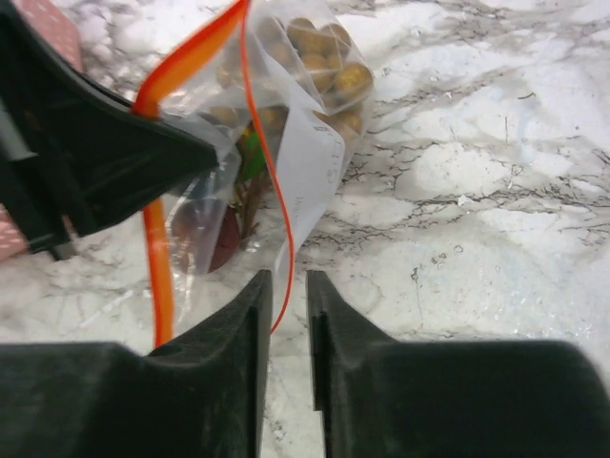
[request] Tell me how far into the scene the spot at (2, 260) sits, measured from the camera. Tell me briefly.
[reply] Approximately 15.6 inches.
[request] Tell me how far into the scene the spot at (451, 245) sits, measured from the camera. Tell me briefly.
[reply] Approximately 10.7 inches.
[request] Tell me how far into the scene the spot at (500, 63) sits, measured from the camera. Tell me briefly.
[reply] Approximately 11.7 inches.
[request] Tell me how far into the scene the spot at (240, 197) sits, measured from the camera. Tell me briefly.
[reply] Approximately 12.4 inches.
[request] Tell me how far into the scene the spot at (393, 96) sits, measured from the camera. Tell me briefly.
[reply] Approximately 12.5 inches.
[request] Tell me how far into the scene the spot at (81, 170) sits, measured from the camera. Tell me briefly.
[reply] Approximately 6.8 inches.
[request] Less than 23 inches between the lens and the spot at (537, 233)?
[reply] yes
